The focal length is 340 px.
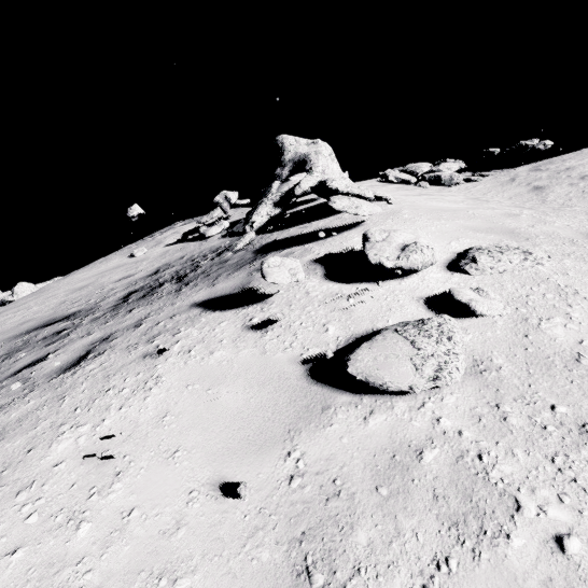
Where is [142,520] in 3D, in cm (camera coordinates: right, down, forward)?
(-88, 131, 197)

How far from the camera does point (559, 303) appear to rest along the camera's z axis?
3.28 meters

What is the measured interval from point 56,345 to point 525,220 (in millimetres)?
7851

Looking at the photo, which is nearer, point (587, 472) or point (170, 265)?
point (587, 472)

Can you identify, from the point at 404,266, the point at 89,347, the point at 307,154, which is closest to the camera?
the point at 404,266

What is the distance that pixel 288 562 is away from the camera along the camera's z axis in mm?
1616

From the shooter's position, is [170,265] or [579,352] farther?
[170,265]

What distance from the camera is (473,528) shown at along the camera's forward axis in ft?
5.33

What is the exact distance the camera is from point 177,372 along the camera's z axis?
3.24 meters

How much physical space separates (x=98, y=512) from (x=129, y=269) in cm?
830

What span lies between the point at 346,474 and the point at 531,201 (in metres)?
9.25

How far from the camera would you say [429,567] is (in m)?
1.50

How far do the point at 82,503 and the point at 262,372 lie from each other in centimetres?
153

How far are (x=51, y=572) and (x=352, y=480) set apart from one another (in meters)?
1.66

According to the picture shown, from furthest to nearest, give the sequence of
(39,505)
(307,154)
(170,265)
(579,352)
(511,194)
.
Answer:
(307,154) → (511,194) → (170,265) → (579,352) → (39,505)

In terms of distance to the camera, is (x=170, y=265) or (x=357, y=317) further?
(x=170, y=265)

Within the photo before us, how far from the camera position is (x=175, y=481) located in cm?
220

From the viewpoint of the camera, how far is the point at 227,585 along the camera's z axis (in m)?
1.57

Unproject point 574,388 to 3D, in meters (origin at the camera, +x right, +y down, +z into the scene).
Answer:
(1.91, 0.64, 2.37)

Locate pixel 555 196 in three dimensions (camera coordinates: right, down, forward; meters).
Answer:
(6.43, -2.40, 8.61)

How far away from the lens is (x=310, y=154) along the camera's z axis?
13.1 m

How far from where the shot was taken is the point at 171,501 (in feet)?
6.75

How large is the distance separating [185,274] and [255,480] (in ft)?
18.0
